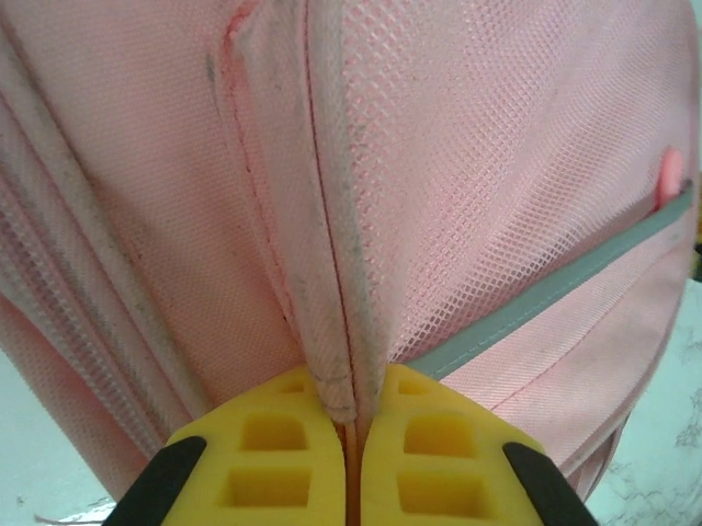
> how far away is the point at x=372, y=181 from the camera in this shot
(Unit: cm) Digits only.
7.6
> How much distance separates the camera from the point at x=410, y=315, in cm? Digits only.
9.8
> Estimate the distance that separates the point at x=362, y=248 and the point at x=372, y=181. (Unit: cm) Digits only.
1.2
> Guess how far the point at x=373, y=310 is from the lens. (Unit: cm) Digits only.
7.6
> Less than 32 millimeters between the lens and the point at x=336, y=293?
no
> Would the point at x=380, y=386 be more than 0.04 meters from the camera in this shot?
yes
